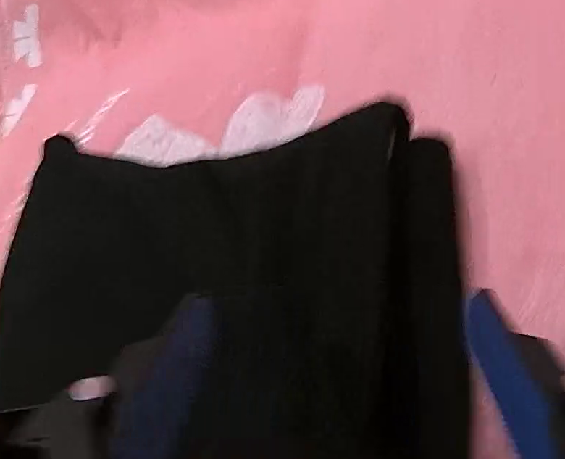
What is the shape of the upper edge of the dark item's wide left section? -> The upper edge is a shallow concave curve that rises to a corner at each end.
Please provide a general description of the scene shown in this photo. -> A piece of black fabric, which appears to be folded, lies on a pink surface marked with white shapes. Blurred dark and blue parts, probably belonging to a gripper, are visible near the lower left and lower right of the view.
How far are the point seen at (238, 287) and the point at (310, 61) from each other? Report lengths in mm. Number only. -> 233
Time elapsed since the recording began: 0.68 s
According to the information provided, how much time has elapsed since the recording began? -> The time elapsed since the recording began is 0.68 s.
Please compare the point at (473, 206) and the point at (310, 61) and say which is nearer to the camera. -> point at (473, 206)
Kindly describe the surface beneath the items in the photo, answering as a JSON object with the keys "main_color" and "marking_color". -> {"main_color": "pink", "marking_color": "white"}
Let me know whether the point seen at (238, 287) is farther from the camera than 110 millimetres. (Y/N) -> Y
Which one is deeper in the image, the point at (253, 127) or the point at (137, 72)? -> point at (137, 72)
